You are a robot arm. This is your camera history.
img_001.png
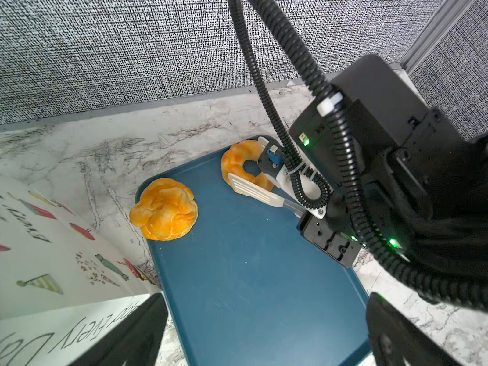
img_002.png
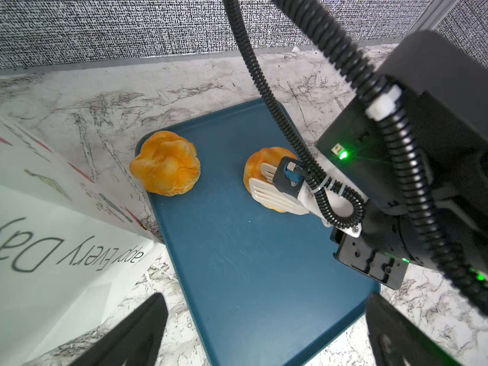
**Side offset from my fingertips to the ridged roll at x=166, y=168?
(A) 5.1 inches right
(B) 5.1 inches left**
B

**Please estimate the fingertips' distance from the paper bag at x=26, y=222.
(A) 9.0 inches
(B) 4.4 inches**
B

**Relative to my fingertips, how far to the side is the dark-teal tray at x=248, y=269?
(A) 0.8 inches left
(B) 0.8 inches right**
A

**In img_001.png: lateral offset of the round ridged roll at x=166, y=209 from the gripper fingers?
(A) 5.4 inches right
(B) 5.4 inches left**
B

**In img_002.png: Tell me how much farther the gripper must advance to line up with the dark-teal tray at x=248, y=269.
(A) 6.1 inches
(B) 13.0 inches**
A

